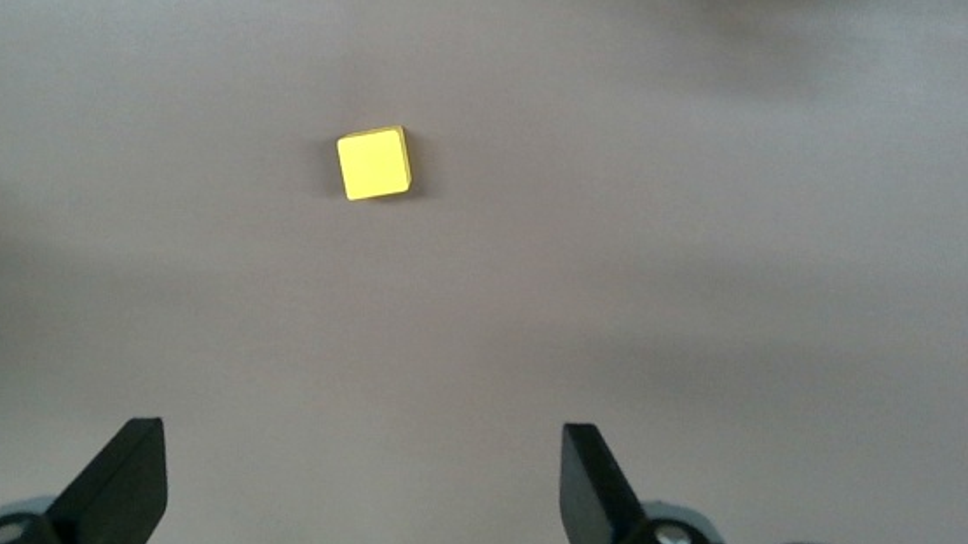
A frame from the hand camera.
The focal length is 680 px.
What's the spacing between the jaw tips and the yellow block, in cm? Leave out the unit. 37.8
